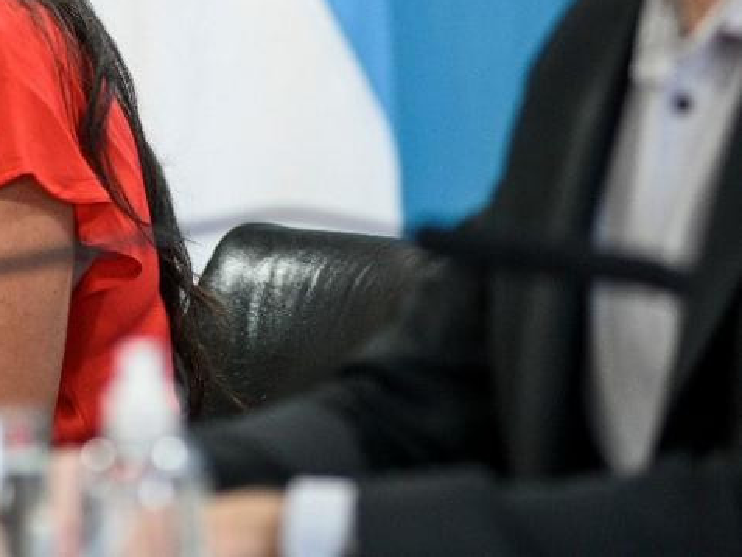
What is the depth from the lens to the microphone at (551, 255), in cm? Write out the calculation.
Opposite edges: (411, 236), (690, 283)
Physical size across the view ~ 15.5 cm
Apparent size = sqrt((690 - 411)**2 + (283 - 236)**2) = 283 px
Focal length ~ 10840 px
Depth = focal length * physical size / apparent size = 10840 * 15.5 / 283 = 593.7 cm
